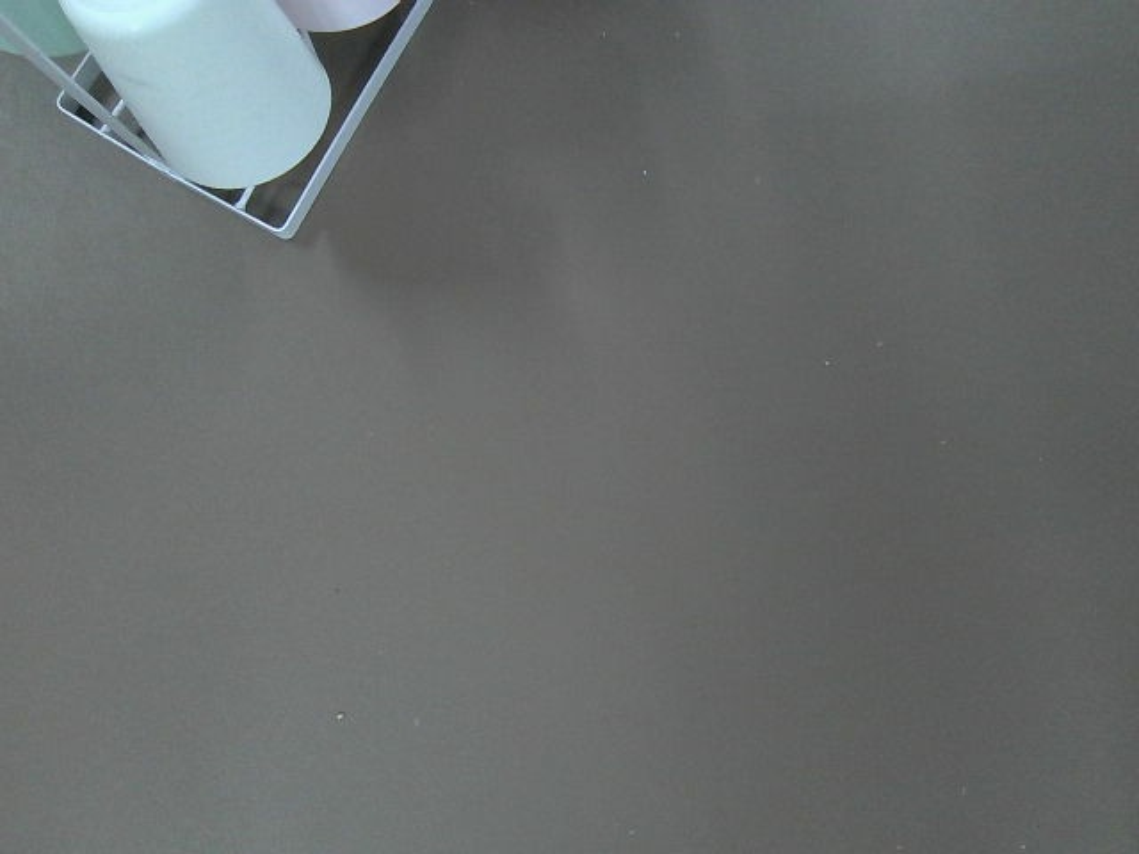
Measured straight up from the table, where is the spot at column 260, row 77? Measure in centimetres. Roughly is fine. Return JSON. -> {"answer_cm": 13}
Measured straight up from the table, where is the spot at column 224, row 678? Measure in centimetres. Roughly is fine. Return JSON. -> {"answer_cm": 0}
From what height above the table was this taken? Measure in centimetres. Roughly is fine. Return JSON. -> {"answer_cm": 43}
